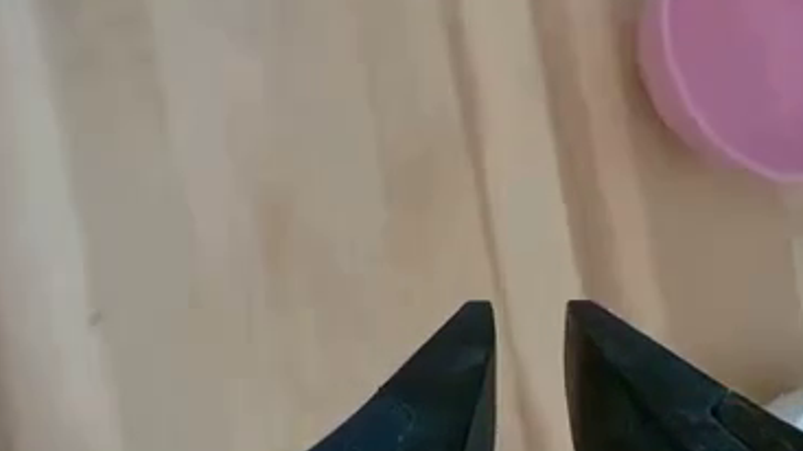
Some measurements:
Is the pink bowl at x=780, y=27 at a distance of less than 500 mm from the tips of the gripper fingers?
yes

